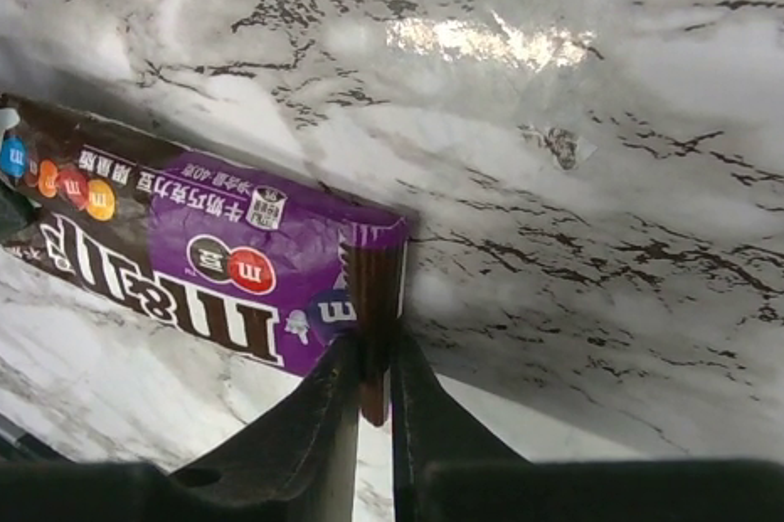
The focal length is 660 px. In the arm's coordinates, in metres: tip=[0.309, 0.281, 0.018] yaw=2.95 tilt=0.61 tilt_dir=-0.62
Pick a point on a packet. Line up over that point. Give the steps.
Packet: at (182, 251)
Spot straight below the gripper: (389, 336)
Error right in the image ≈ -0.038 m
Error up in the image ≈ 0.022 m
Image right, in the arm's axes = (cos(yaw), sin(yaw)) = (cos(2.95), sin(2.95)) = (-0.982, 0.190)
Image up, in the arm's axes = (-sin(yaw), cos(yaw)) = (-0.190, -0.982)
Move = error right · image right + error up · image up = -0.038 · (-0.982, 0.190) + 0.022 · (-0.190, -0.982) = (0.033, -0.029) m
Target = tip + move = (0.309, 0.281) + (0.033, -0.029) = (0.342, 0.252) m
Length of the move = √(0.033² + (-0.029)²) = 0.044 m
Lined up already (within 0.02 m)? 0.044 ≥ 0.02, so no
